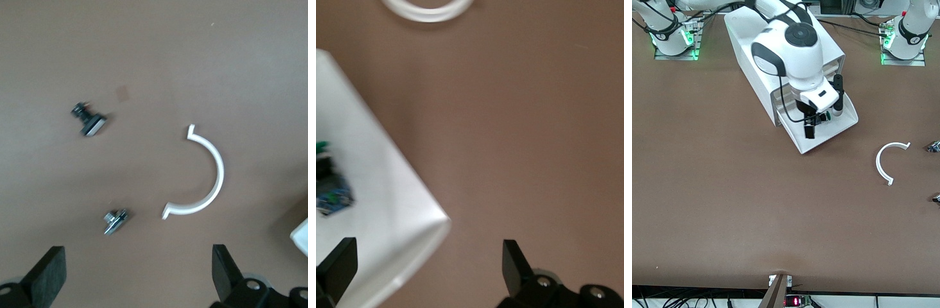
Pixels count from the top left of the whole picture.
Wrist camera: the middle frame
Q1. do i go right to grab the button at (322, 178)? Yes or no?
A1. No

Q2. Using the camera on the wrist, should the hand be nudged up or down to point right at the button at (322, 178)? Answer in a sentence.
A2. Going by the hand-eye camera, the hand must shift toward the button at (322, 178) up.

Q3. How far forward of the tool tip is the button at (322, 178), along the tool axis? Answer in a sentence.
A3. Along where the gripper points, the separation between its tips and the button at (322, 178) is 130 mm.

